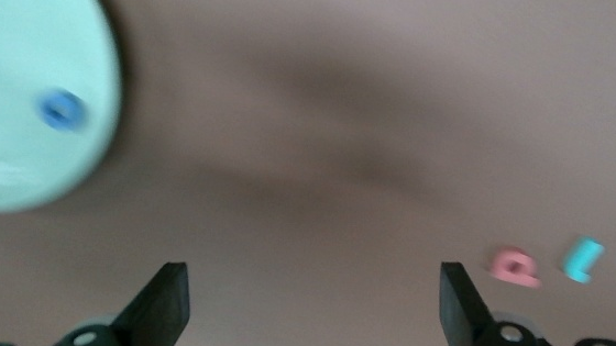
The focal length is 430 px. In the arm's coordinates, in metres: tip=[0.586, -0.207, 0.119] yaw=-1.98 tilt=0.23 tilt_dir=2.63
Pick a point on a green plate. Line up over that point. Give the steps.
Green plate: pixel (32, 40)
Where the gripper would land: (331, 144)
Gap right in the image ≈ -0.183 m
Gap up in the image ≈ 0.073 m
Image right, in the arm's axes = (cos(yaw), sin(yaw)) = (cos(-1.98), sin(-1.98)) = (-0.398, -0.917)
Image up, in the arm's axes = (-sin(yaw), cos(yaw)) = (0.917, -0.398)
Move = gap right * image right + gap up * image up = -0.183 * (-0.398, -0.917) + 0.073 * (0.917, -0.398) = (0.140, 0.139) m
New position = tip + move = (0.586, -0.207) + (0.140, 0.139) = (0.726, -0.068) m
Distance to move = sqrt(0.140^2 + 0.139^2) = 0.197 m
Lined up to begin with (within 0.02 m)? 0.197 >= 0.02, so no
